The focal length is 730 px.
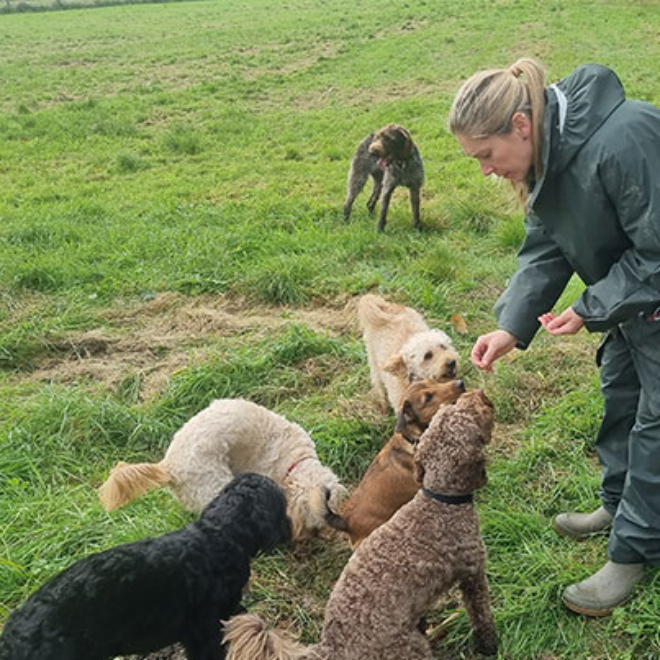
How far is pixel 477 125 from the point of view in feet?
8.61

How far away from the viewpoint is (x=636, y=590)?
9.85 feet

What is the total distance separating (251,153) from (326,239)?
4.62 metres

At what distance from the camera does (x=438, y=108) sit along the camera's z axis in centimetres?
1325

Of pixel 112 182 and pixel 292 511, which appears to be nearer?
pixel 292 511

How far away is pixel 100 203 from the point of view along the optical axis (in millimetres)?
8890

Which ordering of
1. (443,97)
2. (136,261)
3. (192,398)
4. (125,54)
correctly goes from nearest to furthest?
1. (192,398)
2. (136,261)
3. (443,97)
4. (125,54)

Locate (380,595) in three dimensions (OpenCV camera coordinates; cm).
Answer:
(18, 94, 257)

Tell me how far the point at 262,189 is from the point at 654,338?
7.30 meters

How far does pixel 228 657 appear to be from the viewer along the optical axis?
2.32m

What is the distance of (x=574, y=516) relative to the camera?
346 centimetres

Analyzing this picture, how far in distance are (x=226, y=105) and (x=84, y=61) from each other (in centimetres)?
918

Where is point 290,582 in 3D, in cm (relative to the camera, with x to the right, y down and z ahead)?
(-18, 115, 331)

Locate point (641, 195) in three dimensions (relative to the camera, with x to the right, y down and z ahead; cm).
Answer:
(101, -44, 244)

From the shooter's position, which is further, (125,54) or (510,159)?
(125,54)

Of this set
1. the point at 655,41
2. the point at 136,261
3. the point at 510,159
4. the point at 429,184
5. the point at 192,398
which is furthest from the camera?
the point at 655,41

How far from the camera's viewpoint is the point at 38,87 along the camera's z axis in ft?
58.2

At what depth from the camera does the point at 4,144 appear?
12.4 meters

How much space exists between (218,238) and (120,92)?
1114cm

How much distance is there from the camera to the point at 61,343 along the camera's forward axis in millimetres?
5547

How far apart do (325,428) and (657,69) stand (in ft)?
46.2

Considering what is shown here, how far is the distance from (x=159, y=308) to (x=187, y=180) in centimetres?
431
